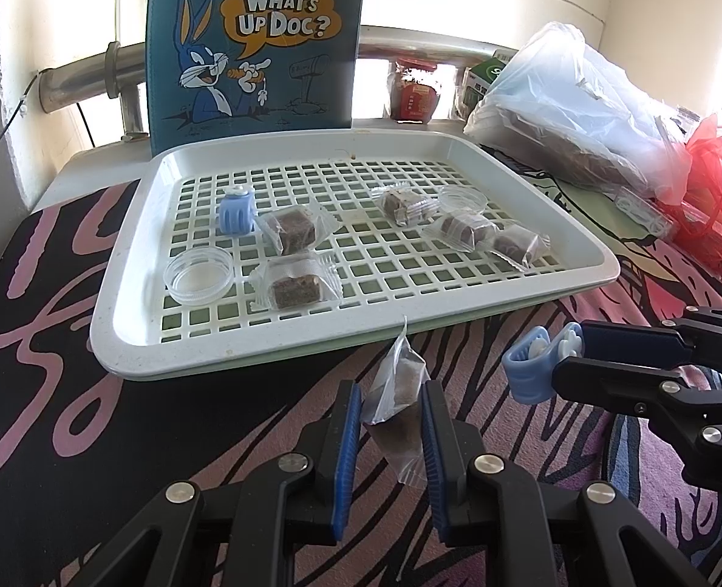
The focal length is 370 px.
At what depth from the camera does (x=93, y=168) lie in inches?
13.70

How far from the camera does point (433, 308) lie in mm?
161

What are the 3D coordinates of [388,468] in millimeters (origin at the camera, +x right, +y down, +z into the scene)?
(10, 72, 142)

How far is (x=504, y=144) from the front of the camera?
43.6cm

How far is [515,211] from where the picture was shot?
0.973ft

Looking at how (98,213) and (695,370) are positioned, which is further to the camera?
(98,213)

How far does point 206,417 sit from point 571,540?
14.7cm

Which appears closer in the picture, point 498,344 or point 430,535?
point 430,535

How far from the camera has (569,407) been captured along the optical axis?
0.549 feet

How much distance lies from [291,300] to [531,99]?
44.9 centimetres

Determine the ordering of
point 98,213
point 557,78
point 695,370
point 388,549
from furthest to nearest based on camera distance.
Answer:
1. point 557,78
2. point 98,213
3. point 695,370
4. point 388,549

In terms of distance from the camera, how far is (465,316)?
16.6 centimetres

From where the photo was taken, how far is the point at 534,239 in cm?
22.7

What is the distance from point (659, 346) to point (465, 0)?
192.3 centimetres

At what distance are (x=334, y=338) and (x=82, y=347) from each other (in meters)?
0.150

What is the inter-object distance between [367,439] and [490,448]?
0.055 metres

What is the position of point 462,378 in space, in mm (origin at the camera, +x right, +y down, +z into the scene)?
(51, 43, 180)

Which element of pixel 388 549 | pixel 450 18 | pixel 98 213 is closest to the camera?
pixel 388 549

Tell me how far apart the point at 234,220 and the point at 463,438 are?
0.634ft

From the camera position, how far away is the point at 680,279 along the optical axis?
0.270 meters

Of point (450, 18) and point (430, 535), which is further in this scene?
point (450, 18)

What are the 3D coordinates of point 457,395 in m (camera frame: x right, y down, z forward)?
(0.046, 0.049, 0.172)

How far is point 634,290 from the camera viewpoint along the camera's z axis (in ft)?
0.818
